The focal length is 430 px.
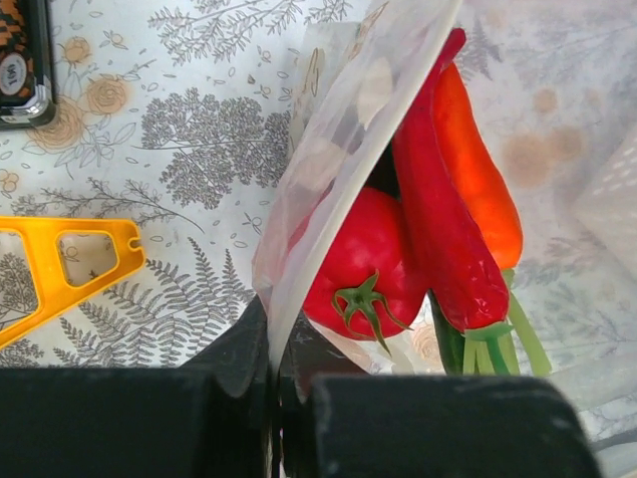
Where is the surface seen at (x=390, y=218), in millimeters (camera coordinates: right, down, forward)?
(32, -9, 199)

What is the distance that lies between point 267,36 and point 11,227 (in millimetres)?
227

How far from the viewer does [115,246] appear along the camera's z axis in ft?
0.91

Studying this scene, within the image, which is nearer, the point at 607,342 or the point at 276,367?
the point at 276,367

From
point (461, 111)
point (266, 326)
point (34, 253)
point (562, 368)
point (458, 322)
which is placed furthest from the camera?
point (562, 368)

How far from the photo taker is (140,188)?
0.985ft

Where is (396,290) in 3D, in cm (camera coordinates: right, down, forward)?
(3.5, 2.3, 19.9)

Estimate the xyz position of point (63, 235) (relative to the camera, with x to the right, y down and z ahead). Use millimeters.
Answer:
(-172, -2, 276)

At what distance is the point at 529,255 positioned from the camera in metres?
0.36

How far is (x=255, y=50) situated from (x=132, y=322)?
0.22 meters

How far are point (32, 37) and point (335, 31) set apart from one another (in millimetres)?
213

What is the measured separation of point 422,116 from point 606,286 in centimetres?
27.8

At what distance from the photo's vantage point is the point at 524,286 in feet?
1.18

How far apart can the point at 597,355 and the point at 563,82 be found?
230 mm

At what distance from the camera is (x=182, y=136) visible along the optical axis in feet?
1.02

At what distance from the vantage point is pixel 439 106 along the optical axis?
0.22 meters

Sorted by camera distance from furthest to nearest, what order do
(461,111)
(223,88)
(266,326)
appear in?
1. (223,88)
2. (461,111)
3. (266,326)

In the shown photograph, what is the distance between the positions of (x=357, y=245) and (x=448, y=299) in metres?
0.04

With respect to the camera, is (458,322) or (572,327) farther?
(572,327)

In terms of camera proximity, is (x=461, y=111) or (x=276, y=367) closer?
(x=276, y=367)

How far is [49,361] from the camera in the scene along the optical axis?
278 mm

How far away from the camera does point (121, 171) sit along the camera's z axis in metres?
0.30

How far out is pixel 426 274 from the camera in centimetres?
19.2
